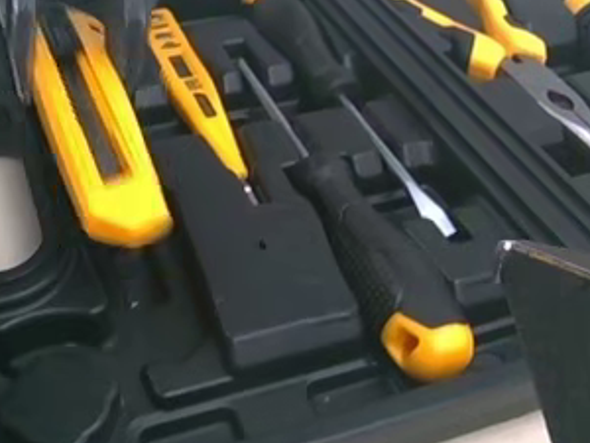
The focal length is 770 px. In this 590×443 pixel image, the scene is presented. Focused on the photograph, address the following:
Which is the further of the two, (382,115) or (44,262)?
(382,115)

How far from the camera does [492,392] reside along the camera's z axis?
7.82 inches

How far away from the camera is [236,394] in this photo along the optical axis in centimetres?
20.5

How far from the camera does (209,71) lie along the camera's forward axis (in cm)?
29.6

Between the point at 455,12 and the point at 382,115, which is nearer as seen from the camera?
the point at 382,115

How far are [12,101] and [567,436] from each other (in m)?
0.23

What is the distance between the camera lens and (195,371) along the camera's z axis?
0.673 ft

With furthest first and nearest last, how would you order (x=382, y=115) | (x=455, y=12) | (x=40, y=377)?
(x=455, y=12) → (x=382, y=115) → (x=40, y=377)

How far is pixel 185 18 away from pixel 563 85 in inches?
6.11

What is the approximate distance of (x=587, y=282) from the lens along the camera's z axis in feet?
0.28

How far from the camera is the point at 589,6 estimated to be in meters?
0.34

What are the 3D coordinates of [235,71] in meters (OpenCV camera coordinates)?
(-0.024, -0.058, 0.297)

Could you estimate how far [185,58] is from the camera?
0.30 meters

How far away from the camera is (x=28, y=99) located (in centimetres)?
24.3

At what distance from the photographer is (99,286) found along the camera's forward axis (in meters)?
0.21

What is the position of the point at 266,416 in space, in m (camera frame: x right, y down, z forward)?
(-0.008, 0.049, 0.200)

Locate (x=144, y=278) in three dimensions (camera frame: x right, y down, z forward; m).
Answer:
(-0.045, 0.017, 0.228)

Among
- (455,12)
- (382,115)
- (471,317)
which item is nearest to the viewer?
(471,317)

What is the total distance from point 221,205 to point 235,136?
0.134ft

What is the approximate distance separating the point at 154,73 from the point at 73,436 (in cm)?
15.3

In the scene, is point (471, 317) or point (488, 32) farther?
point (488, 32)

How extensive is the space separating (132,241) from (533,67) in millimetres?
181

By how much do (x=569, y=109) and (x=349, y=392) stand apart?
0.486 feet
